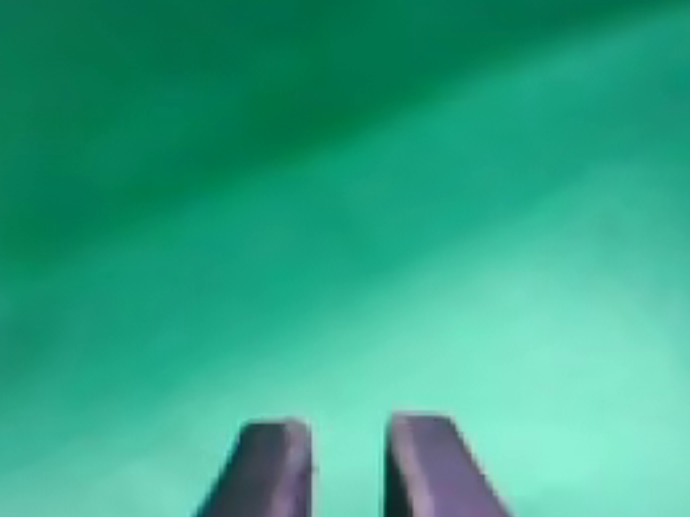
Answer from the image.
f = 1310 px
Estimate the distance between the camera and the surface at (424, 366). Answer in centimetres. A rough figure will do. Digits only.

44

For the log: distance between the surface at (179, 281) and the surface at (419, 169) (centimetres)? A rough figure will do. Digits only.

9

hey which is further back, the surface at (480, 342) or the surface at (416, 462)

surface at (480, 342)

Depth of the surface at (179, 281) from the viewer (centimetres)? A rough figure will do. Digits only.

46

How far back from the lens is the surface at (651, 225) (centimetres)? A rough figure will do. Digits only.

44

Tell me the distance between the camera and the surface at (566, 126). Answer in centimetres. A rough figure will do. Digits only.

46

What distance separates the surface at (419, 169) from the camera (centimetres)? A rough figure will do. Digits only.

46

